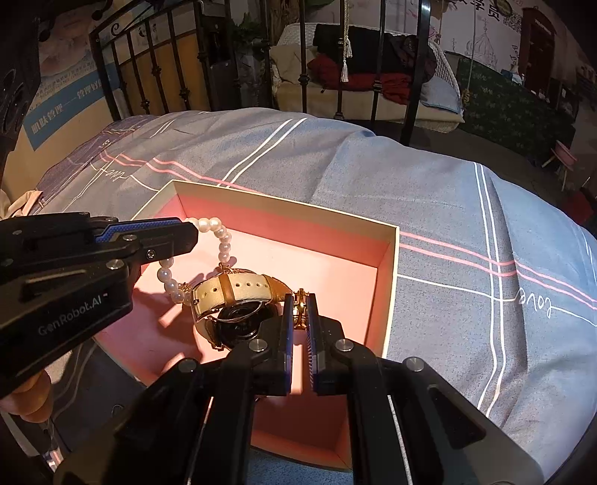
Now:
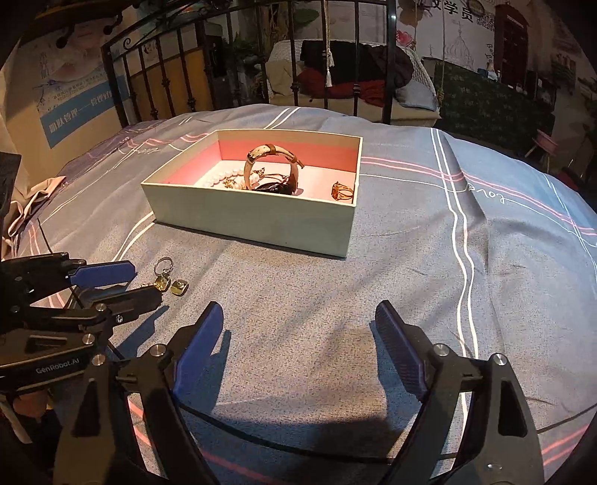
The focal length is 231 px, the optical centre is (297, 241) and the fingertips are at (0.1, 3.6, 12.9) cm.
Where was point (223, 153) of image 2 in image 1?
[187, 211]
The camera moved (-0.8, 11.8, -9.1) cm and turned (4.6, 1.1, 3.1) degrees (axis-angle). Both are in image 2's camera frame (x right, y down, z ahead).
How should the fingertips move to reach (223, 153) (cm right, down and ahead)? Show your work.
Match in image 1: (187, 211)
Lens distortion: too large to triangulate
Depth ≈ 30.2 cm
Right of the camera ≈ -10.6 cm
Down from the camera ≈ -12.7 cm
From the fingertips = (right, down, depth) - fingertips = (-10.6, -12.7, 30.2) - (0.1, 3.6, 12.9) = (-10.7, -16.3, 17.3) cm
Between the fingers? no
